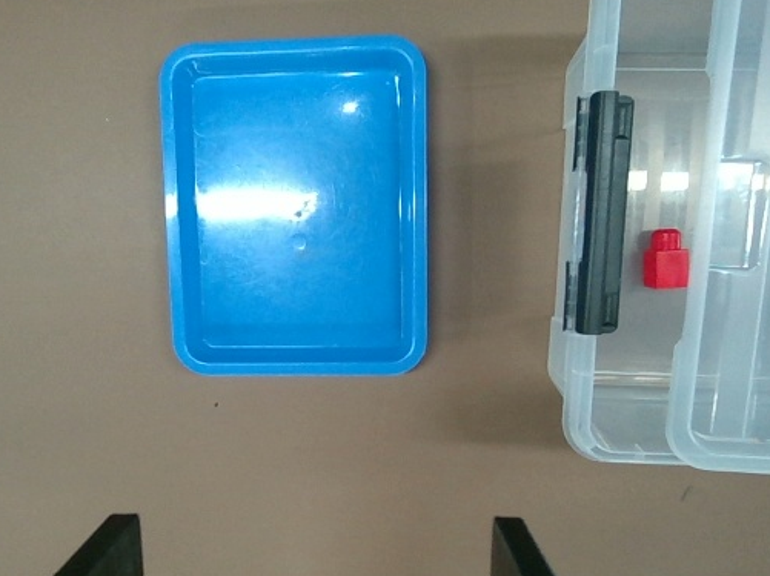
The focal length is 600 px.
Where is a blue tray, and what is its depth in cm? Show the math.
Position in the image: (295, 140)
Edges: (292, 40), (295, 373)
Apparent size = sqrt((295 - 292)^2 + (373 - 40)^2) = 333 px
Physical size ≈ 32.8 cm
Depth = focal length * physical size / apparent size = 600 * 32.8 / 333 = 59.1 cm
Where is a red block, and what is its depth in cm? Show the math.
Position in the image: (664, 260)
Edges: (666, 229), (666, 288)
Apparent size = 288 - 229 = 59 px
Physical size ≈ 5.8 cm
Depth = focal length * physical size / apparent size = 600 * 5.8 / 59 = 59.0 cm
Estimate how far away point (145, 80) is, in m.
0.614
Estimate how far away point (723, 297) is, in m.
0.456
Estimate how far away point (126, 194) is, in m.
0.631
